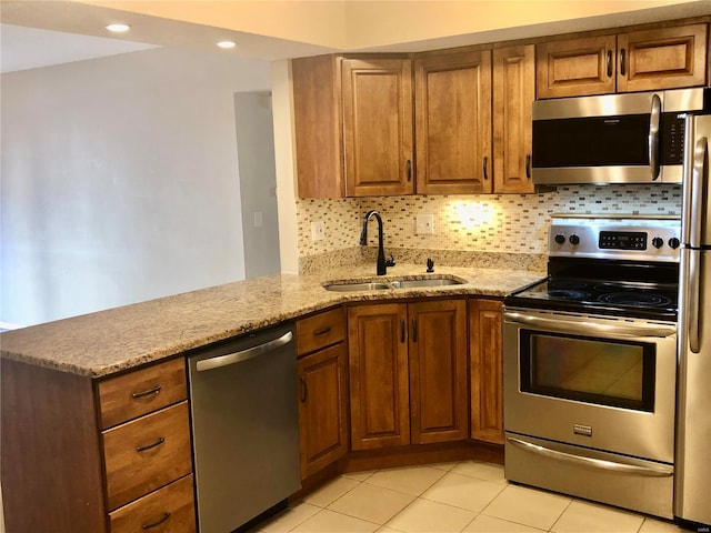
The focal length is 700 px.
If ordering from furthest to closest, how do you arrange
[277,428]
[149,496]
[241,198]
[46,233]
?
1. [46,233]
2. [241,198]
3. [277,428]
4. [149,496]

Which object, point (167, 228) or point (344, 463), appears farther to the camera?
point (167, 228)

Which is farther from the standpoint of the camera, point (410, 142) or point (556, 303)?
point (410, 142)

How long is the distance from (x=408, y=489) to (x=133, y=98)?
3.57 metres

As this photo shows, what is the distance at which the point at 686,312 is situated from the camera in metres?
2.61

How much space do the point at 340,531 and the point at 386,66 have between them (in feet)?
7.36

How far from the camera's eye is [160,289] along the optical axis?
5.32 m

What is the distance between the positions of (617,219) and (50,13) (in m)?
2.55

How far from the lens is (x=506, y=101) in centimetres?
337

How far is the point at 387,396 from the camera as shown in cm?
335

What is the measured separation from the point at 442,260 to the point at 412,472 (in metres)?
1.21

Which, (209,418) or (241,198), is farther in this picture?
(241,198)

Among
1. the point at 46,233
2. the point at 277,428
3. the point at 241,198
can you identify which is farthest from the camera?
the point at 46,233

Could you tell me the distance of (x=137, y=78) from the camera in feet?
17.0

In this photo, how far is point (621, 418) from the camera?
286cm

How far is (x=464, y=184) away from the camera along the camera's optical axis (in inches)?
140

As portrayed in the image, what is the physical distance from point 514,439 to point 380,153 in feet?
5.15

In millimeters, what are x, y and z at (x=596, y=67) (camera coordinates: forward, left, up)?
(3125, -1074, 890)

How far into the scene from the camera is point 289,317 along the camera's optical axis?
9.48ft

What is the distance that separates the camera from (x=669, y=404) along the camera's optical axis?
2.74 metres

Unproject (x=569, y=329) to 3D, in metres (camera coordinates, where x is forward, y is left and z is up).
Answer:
(2.93, -0.90, -0.26)

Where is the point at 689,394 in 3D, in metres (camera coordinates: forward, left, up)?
(2.66, -1.27, -0.49)

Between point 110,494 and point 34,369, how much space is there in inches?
19.1
